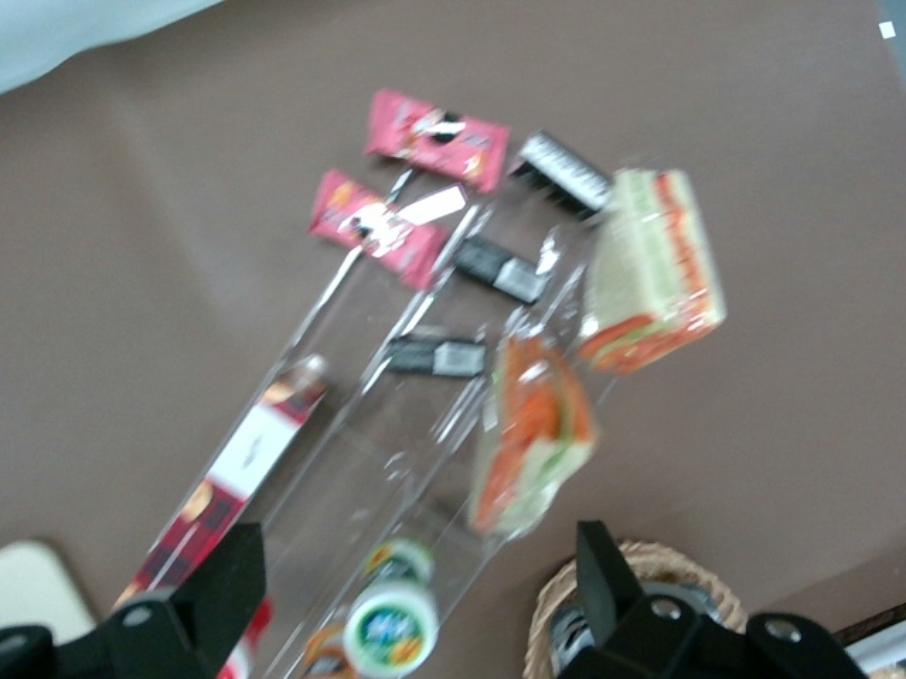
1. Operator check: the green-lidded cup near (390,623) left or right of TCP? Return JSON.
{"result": "left"}
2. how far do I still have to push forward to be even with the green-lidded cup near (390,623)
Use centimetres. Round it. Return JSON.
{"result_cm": 16}
